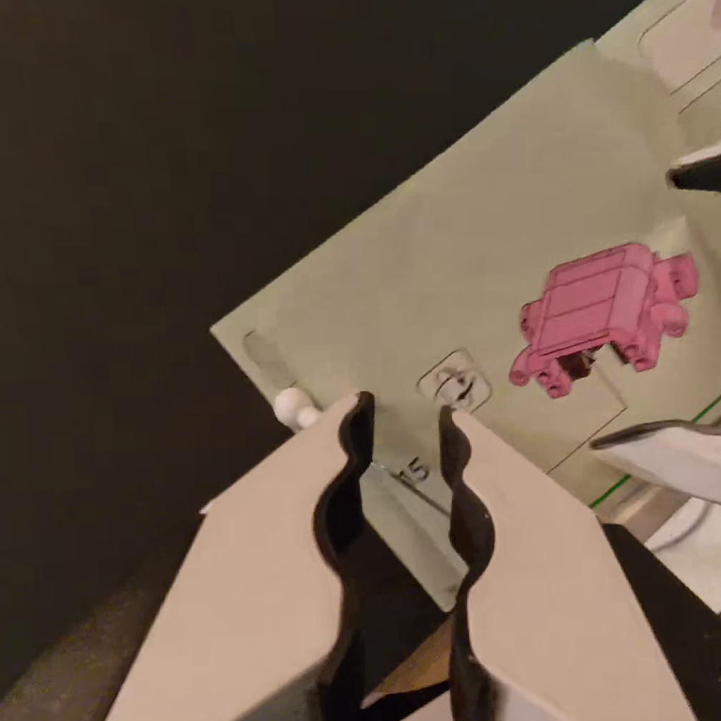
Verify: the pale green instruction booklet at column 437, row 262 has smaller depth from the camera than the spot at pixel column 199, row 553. No.
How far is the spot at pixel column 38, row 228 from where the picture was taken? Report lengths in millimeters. 149 millimeters.
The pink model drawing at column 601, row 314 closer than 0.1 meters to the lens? No.
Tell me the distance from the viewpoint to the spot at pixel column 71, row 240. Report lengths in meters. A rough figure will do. 0.15 meters.
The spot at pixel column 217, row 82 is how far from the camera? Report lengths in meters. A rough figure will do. 0.16 meters.
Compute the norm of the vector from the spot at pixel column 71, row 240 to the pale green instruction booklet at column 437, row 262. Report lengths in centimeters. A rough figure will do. 9 centimeters.
